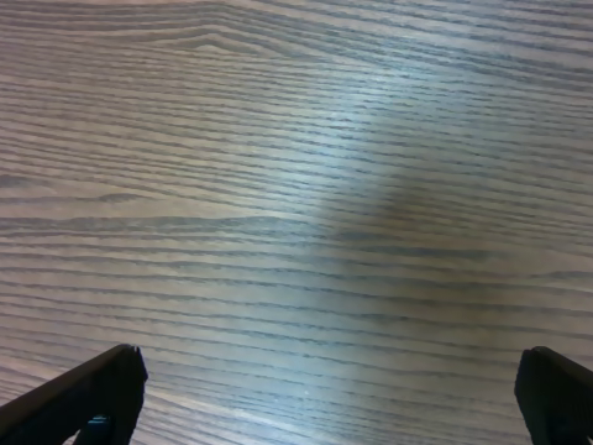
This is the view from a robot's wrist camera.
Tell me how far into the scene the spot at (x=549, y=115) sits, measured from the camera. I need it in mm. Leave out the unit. 171
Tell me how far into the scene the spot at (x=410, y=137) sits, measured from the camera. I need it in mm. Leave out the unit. 188
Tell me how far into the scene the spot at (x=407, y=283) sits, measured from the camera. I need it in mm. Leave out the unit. 202
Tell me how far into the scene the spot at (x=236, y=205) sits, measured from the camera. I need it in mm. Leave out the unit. 217
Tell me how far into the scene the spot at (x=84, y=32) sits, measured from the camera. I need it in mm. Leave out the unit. 219
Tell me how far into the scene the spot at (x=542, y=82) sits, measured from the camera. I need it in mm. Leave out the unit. 170
